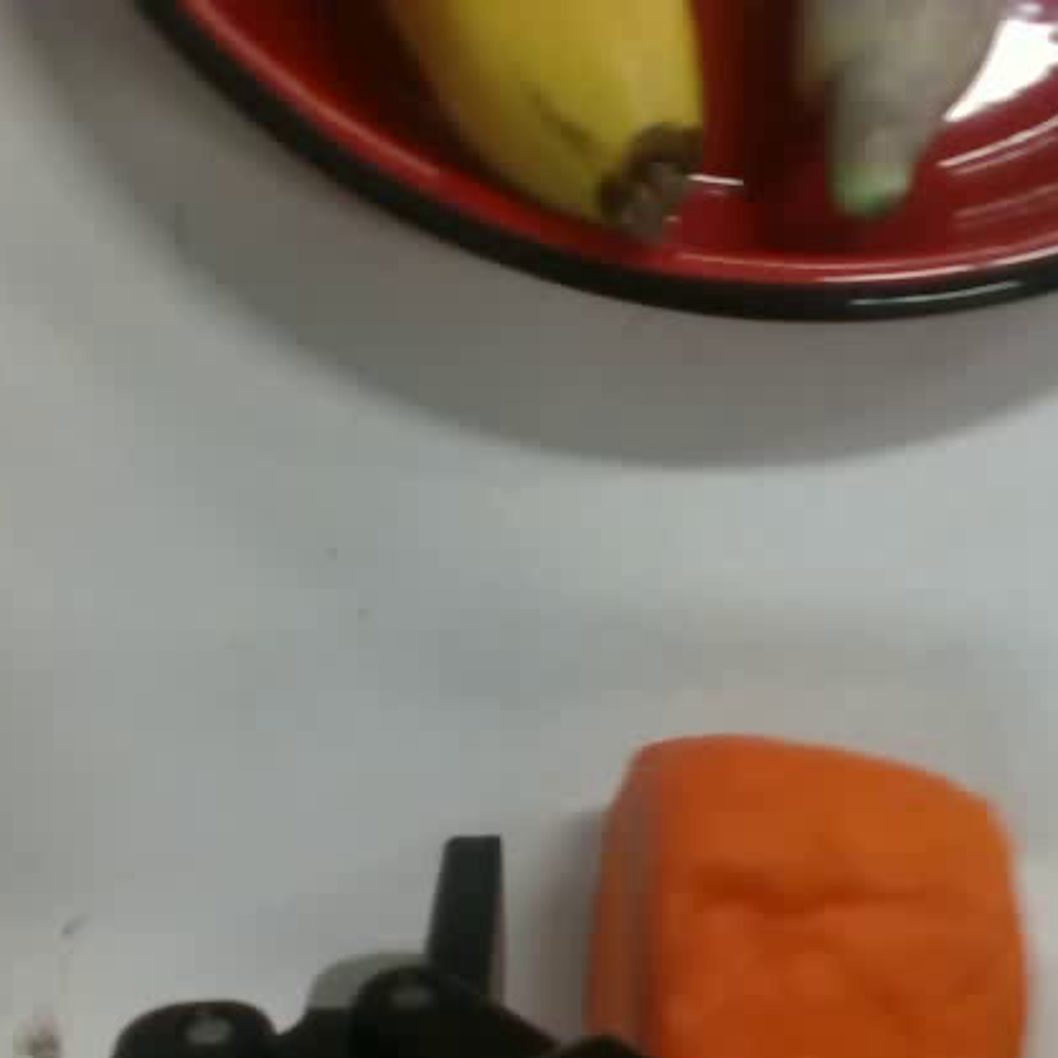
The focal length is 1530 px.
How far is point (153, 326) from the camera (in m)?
0.24
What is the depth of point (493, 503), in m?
0.24
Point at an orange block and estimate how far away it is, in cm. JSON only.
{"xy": [810, 950], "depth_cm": 17.7}
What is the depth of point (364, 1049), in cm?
12.8
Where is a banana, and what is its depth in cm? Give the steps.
Pixel: (577, 95)
Edge pixels: (452, 120), (701, 120)
Size in the image = 701 - 452 = 249 px
True size ≈ 3.3 cm
Depth = focal length × true size / size in the image = 1530 × 3.3 / 249 = 20.3 cm
